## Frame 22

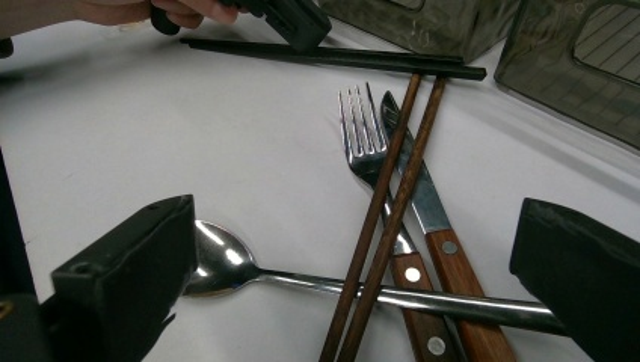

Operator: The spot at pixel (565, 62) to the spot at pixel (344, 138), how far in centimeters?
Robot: Approximately 12.0 cm.
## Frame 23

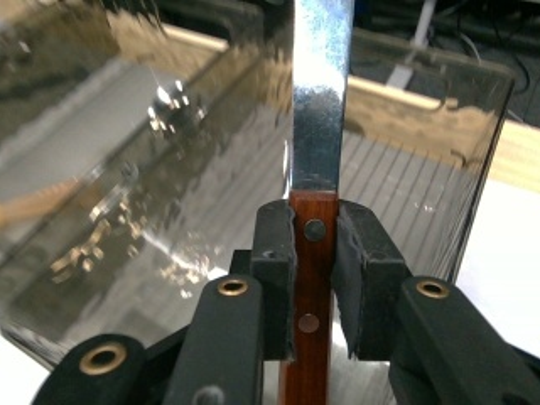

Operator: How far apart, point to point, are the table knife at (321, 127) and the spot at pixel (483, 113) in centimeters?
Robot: Approximately 20.9 cm.
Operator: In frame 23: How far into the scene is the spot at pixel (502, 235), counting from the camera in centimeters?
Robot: Approximately 23.7 cm.
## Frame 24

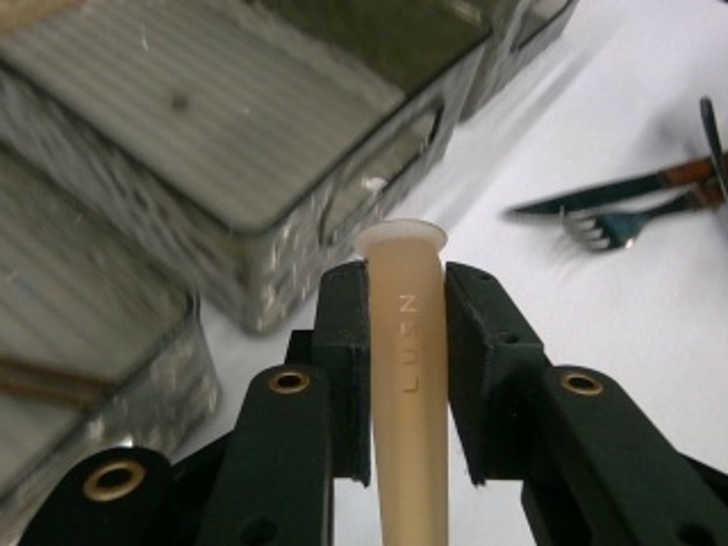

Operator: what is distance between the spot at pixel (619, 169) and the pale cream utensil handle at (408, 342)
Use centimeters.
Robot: Approximately 26.1 cm.
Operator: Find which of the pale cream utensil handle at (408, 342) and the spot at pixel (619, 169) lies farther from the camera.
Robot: The spot at pixel (619, 169).
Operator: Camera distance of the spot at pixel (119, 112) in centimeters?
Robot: Approximately 25.7 cm.
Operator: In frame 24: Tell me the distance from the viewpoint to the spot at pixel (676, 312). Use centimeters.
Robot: Approximately 24.1 cm.
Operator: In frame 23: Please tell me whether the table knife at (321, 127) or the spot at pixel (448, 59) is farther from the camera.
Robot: The spot at pixel (448, 59).
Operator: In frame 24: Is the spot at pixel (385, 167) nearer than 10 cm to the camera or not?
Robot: No.
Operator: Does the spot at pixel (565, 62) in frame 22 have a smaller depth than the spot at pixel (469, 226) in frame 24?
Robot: Yes.
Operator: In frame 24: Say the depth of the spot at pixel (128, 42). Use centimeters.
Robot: Approximately 28.6 cm.
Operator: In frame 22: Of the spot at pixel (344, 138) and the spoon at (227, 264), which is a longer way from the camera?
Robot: The spot at pixel (344, 138).
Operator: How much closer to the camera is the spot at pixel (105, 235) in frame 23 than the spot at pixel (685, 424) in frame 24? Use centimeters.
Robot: 3.1 cm.
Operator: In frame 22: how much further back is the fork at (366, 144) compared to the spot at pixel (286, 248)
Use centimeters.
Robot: Approximately 3.3 cm.
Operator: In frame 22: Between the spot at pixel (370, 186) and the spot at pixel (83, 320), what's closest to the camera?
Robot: The spot at pixel (83, 320).
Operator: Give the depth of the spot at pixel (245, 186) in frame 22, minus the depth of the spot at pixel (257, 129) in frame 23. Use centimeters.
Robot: -9.9 cm.
